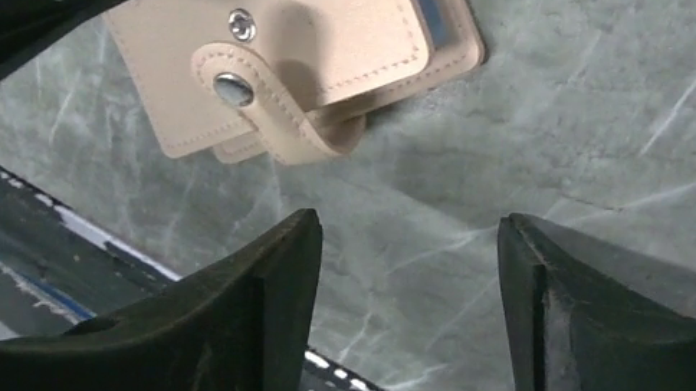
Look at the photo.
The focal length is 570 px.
hand right of the bare snap stud at <243, 26>? (yes/no) Yes.
Would moving right or moving left take the gripper away from the curled closing strap at <269, 102>? Right.
On screen, must the bare snap stud at <243, 26> move down or up to reach the curled closing strap at <269, 102>? Down.
